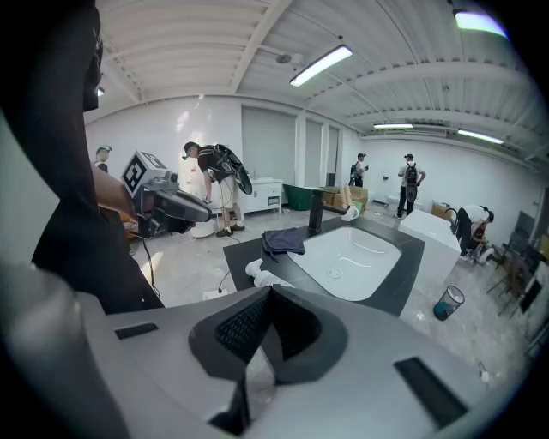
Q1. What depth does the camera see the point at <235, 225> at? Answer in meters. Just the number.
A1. 2.15

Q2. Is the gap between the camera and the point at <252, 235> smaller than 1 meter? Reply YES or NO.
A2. NO

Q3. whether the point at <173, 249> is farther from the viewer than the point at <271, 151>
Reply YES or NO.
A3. NO

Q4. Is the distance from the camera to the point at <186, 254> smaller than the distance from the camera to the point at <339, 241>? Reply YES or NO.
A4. NO

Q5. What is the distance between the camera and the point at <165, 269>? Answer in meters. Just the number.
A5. 1.17

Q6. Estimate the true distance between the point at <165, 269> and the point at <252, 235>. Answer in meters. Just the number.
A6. 1.29

